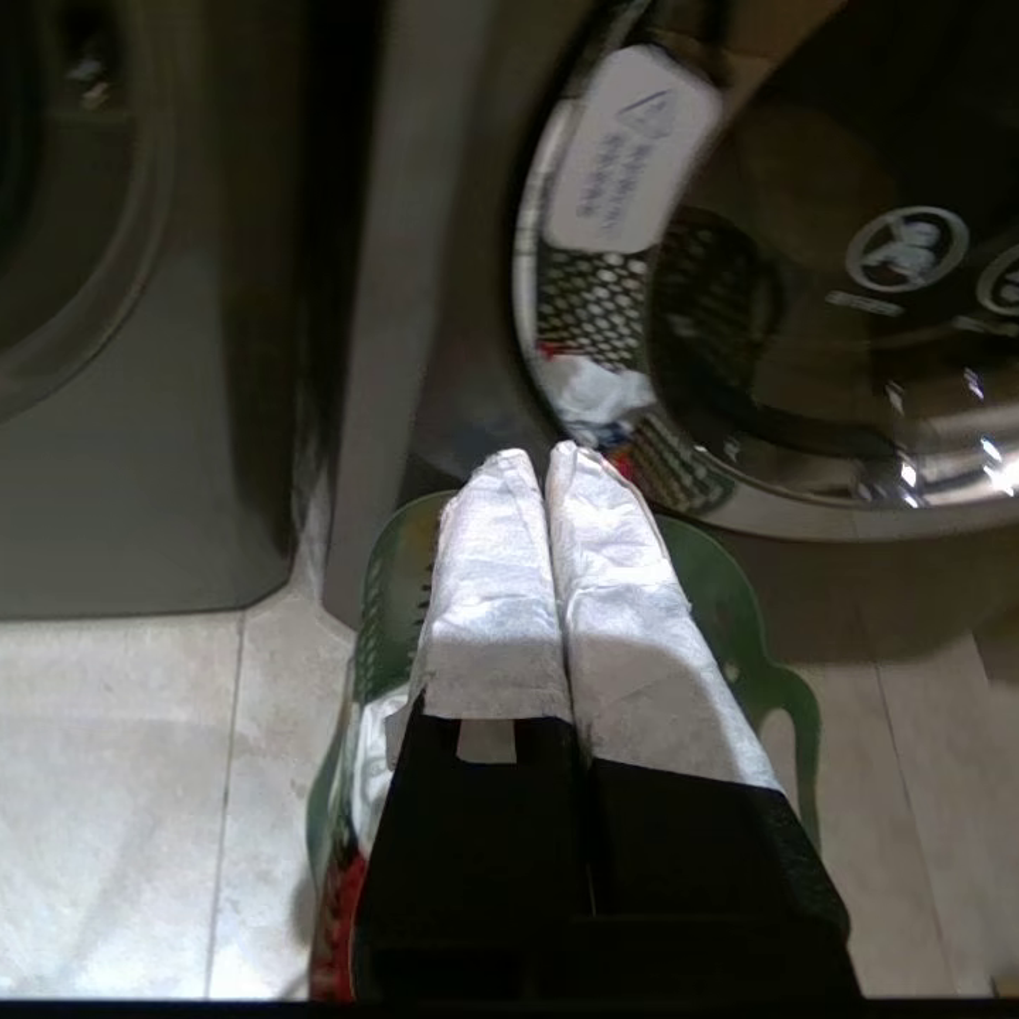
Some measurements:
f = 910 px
(1) How much length does the white sticker have? No need to be exact.
Solution: ~0.10m.
